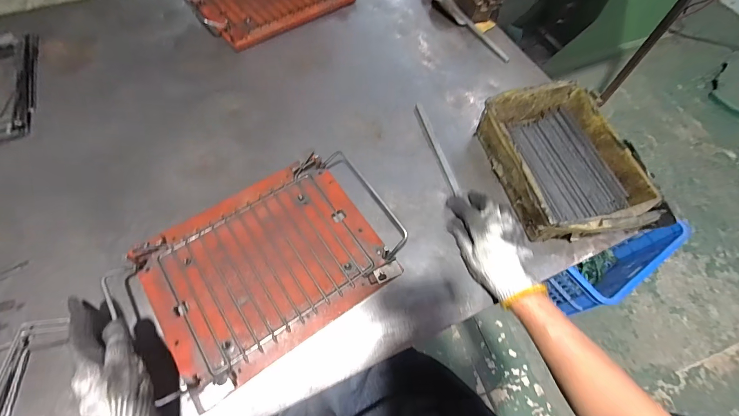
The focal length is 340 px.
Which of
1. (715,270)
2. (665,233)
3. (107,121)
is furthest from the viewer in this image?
(715,270)

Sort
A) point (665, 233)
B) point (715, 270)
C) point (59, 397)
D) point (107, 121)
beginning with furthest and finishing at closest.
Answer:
point (715, 270) → point (665, 233) → point (107, 121) → point (59, 397)

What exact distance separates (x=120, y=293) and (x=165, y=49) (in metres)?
0.50

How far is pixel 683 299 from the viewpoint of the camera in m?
1.17

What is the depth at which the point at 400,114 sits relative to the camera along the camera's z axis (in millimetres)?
625

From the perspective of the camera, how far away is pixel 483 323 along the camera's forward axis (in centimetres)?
113.9

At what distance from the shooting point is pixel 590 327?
1.14 m

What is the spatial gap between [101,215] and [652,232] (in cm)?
143.7

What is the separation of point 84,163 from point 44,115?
161 millimetres

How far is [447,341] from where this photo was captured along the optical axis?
110.6 cm

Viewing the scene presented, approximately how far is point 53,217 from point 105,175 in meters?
0.09

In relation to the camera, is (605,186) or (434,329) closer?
(434,329)

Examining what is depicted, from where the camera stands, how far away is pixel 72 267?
47.5 centimetres

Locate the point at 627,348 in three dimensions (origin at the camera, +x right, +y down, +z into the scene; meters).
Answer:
(0.841, 0.458, 1.108)

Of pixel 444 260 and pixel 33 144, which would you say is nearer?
pixel 444 260

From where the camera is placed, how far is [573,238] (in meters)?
0.52

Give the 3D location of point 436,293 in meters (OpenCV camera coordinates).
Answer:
(0.096, 0.122, 0.487)

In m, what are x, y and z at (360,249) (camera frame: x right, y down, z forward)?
(-0.014, 0.061, 0.493)

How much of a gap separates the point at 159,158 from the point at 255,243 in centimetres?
23.7

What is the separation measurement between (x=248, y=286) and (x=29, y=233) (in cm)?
33.5

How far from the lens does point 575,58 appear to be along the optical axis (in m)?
1.70

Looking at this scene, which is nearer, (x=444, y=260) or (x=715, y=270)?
(x=444, y=260)

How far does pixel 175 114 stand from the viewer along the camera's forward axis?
2.016ft
